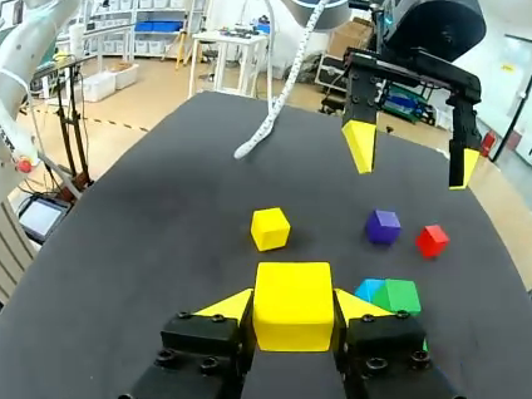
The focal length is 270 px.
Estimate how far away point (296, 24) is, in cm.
335.7
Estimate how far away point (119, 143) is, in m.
1.621
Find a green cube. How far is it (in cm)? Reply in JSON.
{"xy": [397, 296], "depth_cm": 19.0}
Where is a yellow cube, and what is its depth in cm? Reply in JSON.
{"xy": [292, 299], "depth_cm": 8.9}
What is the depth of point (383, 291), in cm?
19.9
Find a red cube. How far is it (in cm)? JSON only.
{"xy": [433, 240], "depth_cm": 31.2}
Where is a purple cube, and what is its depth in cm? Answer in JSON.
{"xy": [383, 227], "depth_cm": 30.9}
